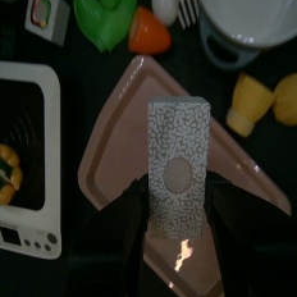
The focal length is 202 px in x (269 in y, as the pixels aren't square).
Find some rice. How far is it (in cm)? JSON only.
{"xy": [174, 167], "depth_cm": 12.3}
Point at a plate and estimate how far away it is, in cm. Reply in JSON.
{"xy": [134, 141], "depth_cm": 24.5}
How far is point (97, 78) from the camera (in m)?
0.25
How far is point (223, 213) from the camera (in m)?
0.10
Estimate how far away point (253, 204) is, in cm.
9.1
